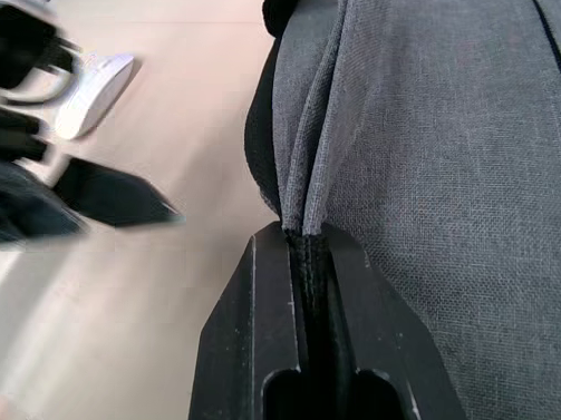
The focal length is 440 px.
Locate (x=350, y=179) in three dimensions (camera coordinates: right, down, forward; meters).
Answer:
(0.017, -0.008, 0.112)

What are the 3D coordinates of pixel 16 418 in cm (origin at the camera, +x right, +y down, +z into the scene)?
(-16.5, 13.0, 26.5)

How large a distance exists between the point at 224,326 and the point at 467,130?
0.091 metres

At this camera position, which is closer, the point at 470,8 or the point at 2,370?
the point at 470,8

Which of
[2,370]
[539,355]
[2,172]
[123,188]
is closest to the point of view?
[539,355]

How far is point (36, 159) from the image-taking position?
0.200 m

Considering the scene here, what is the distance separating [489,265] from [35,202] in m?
0.131

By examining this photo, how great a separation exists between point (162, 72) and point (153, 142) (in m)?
0.089

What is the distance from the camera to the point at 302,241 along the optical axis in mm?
83

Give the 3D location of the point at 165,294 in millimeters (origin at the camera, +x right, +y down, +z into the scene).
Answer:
(-70, 51, 262)

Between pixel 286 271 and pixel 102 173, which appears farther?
pixel 102 173

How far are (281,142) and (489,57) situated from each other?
0.287 ft

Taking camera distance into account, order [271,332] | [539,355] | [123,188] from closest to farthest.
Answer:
1. [271,332]
2. [539,355]
3. [123,188]

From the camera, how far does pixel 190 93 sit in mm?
362

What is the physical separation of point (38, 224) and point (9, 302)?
234 millimetres

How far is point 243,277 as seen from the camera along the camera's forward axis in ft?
0.243

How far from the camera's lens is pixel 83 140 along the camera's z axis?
401 millimetres

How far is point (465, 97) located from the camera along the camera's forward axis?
132 millimetres

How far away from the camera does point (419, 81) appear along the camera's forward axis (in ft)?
0.450

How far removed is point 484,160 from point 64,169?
0.618 ft

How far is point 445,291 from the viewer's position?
97 millimetres

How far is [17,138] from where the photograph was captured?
184 millimetres

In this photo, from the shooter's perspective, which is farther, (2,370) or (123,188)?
(2,370)
